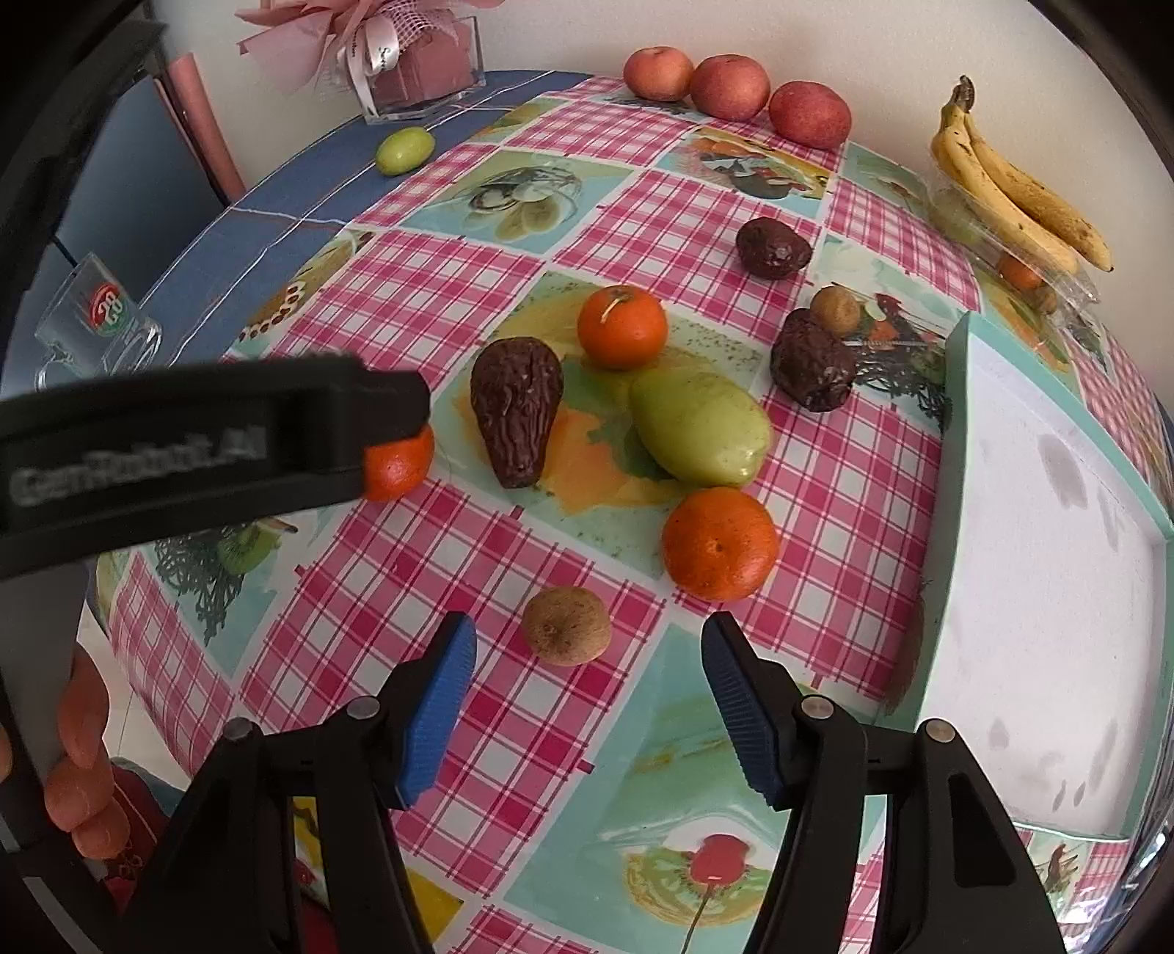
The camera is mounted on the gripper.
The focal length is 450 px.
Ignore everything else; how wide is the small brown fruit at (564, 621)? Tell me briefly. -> Approximately 25 mm.
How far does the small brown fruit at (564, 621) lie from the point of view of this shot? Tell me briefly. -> About 123 mm from the camera.
